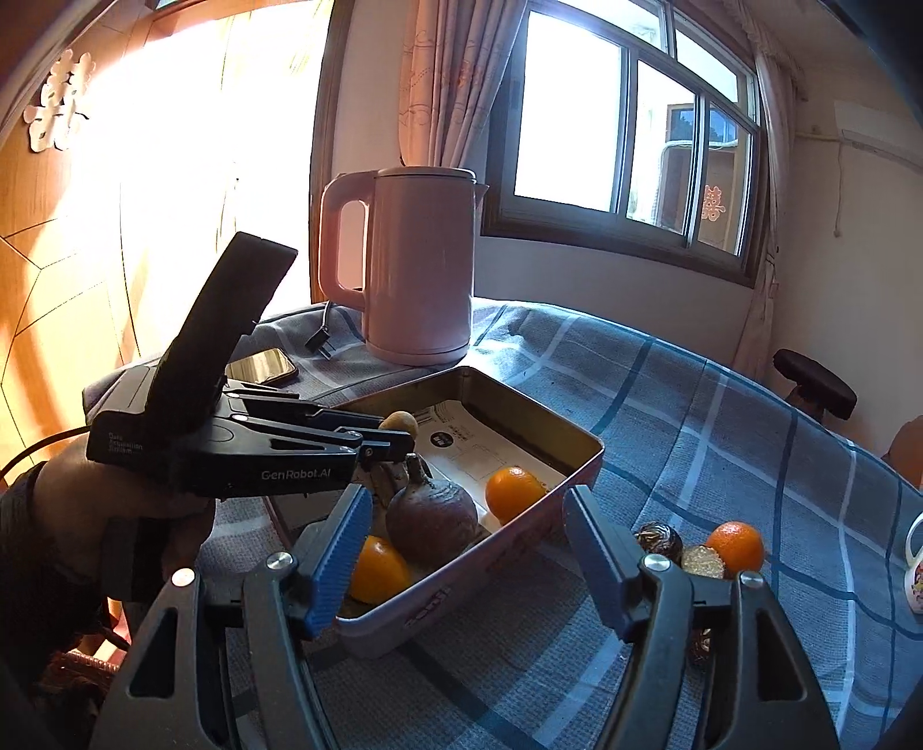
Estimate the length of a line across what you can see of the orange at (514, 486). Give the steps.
Actual size: about 3.4 cm
Opposite edges: (488, 506), (532, 474)
Size in the image = sqrt((532 - 488)^2 + (506 - 474)^2) = 54 px
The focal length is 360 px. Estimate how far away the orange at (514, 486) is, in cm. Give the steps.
Depth = focal length * actual size / size in the image = 360 * 3.4 / 54 = 22.7 cm
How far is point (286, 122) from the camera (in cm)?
74.0
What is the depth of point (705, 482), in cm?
25.3
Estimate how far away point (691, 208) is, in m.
1.326
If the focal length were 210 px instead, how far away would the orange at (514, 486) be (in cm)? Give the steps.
Depth = focal length * actual size / size in the image = 210 * 3.4 / 54 = 13.2 cm
